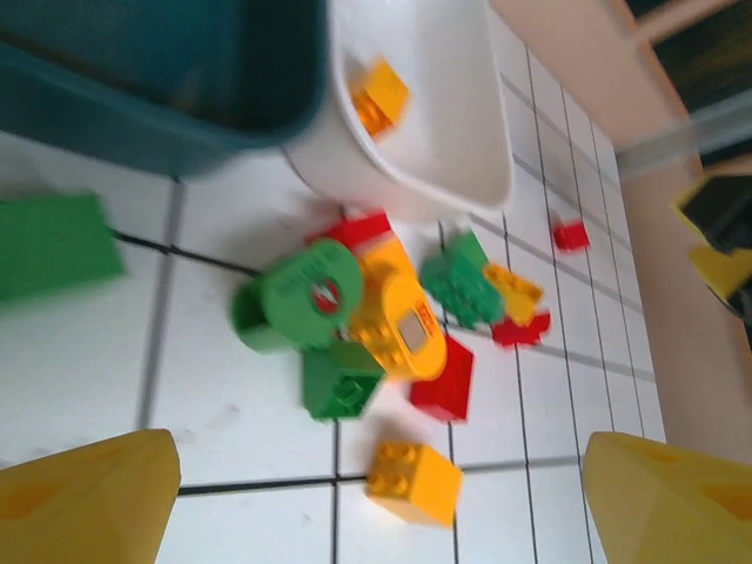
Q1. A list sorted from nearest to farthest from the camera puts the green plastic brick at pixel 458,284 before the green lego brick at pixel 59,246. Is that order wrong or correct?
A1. Wrong

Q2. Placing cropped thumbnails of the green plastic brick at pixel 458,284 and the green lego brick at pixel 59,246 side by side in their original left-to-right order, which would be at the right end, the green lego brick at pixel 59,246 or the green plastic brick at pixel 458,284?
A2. The green plastic brick

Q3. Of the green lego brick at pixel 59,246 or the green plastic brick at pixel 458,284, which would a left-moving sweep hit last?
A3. The green lego brick

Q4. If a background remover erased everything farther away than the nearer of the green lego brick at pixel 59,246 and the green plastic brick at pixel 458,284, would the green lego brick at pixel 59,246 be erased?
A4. No

